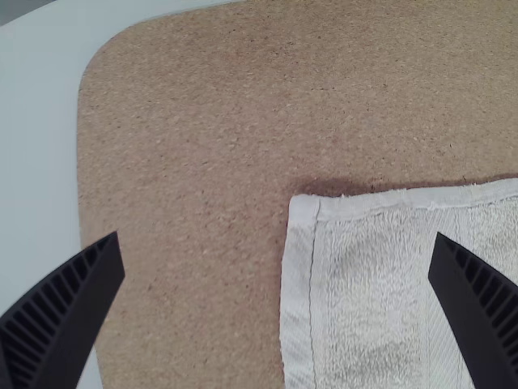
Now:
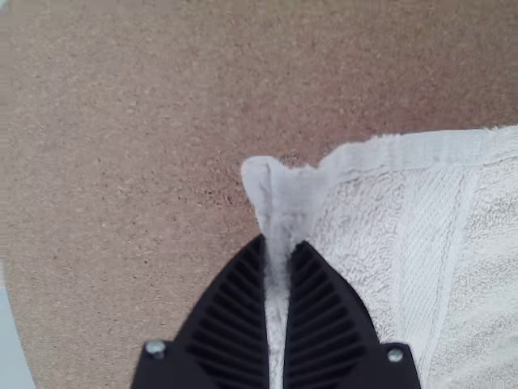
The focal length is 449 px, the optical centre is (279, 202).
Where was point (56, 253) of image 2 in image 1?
[152, 283]
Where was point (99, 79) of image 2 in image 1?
[199, 119]
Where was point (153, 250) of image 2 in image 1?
[255, 273]
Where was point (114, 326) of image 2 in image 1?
[211, 354]
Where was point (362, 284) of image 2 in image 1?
hidden
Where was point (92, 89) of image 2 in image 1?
[194, 128]
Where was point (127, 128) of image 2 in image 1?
[229, 161]
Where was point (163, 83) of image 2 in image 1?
[261, 121]
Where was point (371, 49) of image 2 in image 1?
[432, 87]
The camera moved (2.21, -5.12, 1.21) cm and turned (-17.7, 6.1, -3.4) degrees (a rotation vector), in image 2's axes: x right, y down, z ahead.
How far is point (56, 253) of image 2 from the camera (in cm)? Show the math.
Same point in image 1: (152, 283)
Lens distortion: too large to triangulate
Depth by eye ≈ 18.1 cm
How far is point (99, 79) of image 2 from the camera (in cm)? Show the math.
Same point in image 1: (199, 119)
Lens distortion: too large to triangulate
Depth by eye ≈ 17.0 cm
